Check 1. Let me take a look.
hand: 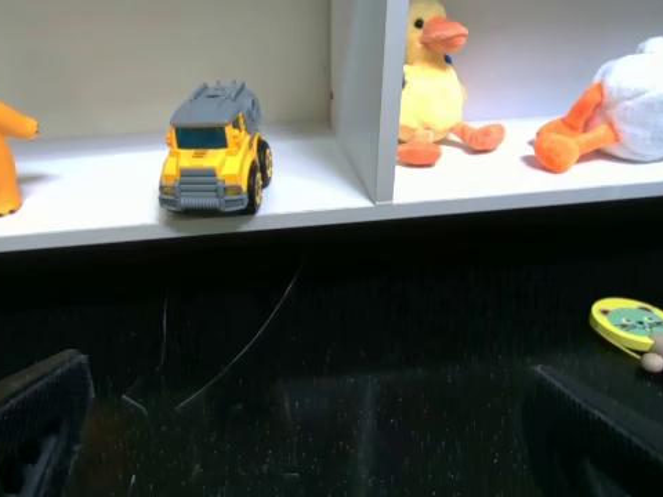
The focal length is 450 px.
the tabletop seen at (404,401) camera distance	0.283m
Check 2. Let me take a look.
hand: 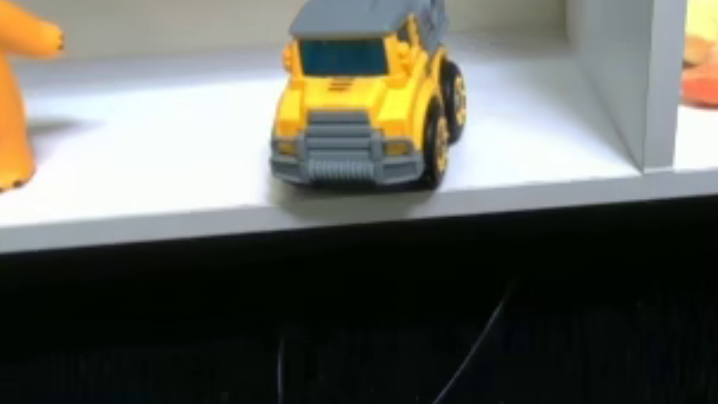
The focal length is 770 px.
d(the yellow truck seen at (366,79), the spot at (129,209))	0.108m
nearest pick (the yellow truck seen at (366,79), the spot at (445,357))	The yellow truck seen at (366,79)
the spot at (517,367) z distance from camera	0.336m
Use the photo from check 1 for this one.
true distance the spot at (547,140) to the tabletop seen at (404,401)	0.215m
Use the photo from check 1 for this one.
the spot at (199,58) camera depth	0.418m
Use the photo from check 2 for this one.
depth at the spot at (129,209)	0.315m
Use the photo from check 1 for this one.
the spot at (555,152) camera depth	0.341m
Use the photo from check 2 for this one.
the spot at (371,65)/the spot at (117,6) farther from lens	The spot at (117,6)
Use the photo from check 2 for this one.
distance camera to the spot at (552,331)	0.354m
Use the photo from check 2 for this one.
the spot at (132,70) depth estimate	0.470m
